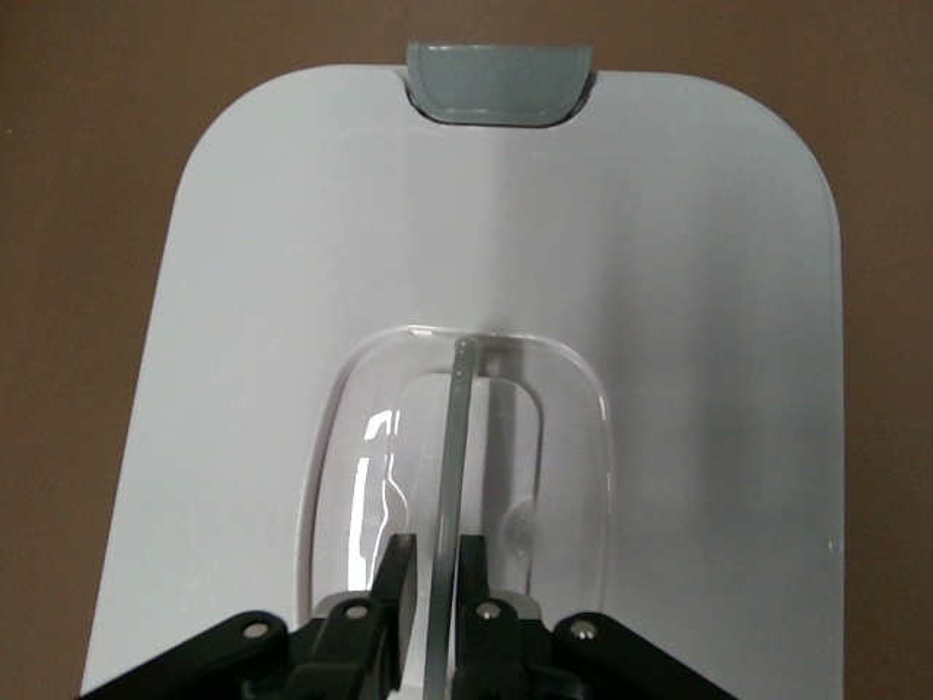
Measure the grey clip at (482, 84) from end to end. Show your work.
True size ≈ 7.5 cm
Edge pixels: (411, 83), (585, 87)
Apparent size = √((585 − 411)² + (87 − 83)²) = 174 px
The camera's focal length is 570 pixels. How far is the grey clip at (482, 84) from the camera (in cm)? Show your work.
Distance = focal length × true size / apparent size = 570 × 7.5 / 174 = 24.6 cm
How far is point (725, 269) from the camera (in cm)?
23.3
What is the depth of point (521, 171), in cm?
24.5
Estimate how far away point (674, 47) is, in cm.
27.8
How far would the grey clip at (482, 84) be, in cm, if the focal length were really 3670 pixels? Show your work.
Distance = focal length × true size / apparent size = 3670 × 7.5 / 174 = 158.2 cm
